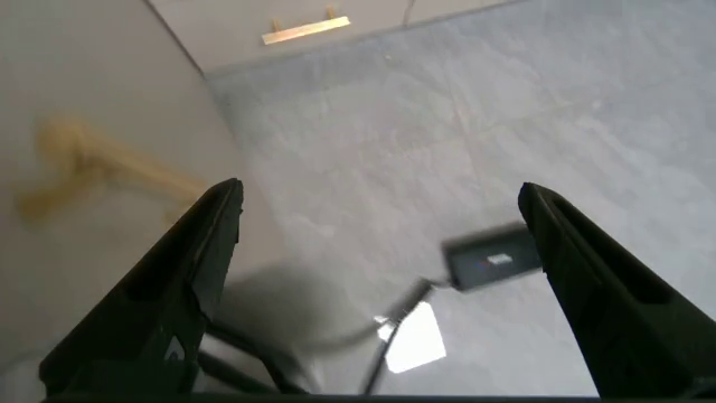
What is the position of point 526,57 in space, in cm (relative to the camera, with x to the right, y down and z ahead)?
(42.8, -36.1, 91.3)

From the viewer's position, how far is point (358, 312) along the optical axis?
2.563 feet

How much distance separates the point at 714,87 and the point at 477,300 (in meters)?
0.839

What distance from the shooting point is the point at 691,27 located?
959 millimetres

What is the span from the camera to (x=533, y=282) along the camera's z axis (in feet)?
2.628

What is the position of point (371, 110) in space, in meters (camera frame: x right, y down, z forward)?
(0.037, -0.211, 0.852)

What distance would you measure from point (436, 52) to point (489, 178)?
33.7cm

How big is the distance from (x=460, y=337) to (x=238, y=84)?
0.745 meters

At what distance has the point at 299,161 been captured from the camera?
81.7cm

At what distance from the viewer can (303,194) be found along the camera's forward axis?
0.806 metres

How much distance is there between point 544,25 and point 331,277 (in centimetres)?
83.3

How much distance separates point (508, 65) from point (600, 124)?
0.266 m

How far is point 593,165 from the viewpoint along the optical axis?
0.869 m

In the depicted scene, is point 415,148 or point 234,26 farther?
point 415,148

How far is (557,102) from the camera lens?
0.891 m

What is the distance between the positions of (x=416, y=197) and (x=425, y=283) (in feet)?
0.627

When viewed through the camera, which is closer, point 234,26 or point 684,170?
point 234,26

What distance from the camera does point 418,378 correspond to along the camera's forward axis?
770 mm

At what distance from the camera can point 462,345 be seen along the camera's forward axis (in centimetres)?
78.2

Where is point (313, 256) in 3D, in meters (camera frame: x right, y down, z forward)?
(-0.092, 0.121, 0.789)
